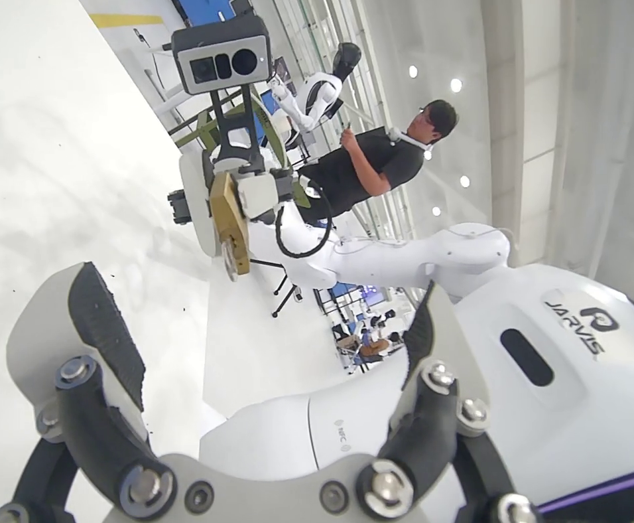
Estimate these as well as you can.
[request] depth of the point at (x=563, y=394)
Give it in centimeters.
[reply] Its depth is about 31.3 cm.
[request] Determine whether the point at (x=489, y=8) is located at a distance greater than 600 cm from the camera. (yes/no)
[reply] No
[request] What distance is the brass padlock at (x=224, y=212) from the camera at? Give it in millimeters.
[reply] Approximately 146 mm.
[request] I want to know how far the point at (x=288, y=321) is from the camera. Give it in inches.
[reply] The depth is 142.5 in.
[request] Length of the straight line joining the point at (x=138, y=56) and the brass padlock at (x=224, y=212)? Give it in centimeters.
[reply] Straight line: 329.6 cm.
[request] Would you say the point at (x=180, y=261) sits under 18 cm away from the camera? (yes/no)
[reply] No
